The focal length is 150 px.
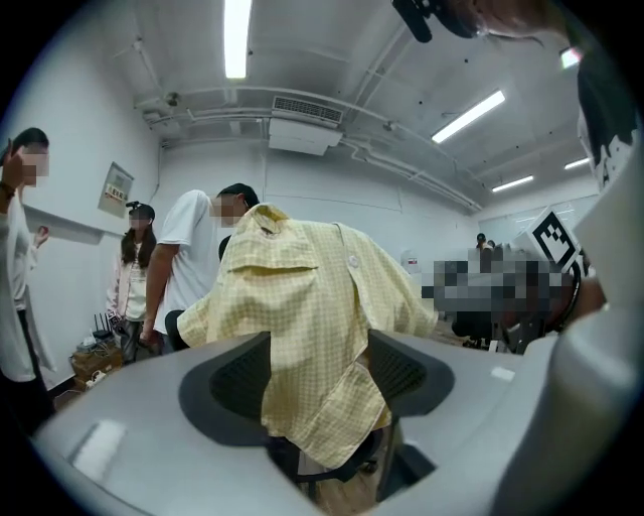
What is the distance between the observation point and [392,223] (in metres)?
2.76

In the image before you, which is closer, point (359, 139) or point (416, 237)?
point (359, 139)

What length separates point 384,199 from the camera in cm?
274.5

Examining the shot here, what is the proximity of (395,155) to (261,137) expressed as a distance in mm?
2610

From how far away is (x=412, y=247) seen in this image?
2863mm

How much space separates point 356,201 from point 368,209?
10.68 inches

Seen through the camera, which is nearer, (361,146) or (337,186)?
(361,146)

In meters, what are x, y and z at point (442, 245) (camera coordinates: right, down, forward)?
(3.010, -0.302, 3.197)

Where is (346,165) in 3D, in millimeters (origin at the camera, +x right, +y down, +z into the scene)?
(467, -1696, 2539)

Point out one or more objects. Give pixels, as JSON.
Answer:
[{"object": "shirt", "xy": [303, 332]}]

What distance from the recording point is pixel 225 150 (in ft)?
6.20

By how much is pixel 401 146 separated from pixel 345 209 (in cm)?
193.3

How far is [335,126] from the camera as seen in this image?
1.69 m

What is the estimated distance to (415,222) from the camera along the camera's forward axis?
2.94 metres

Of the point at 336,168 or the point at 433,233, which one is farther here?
the point at 433,233

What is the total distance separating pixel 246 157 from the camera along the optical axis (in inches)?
78.47

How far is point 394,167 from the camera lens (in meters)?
2.31

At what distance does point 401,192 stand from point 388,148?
0.97 meters
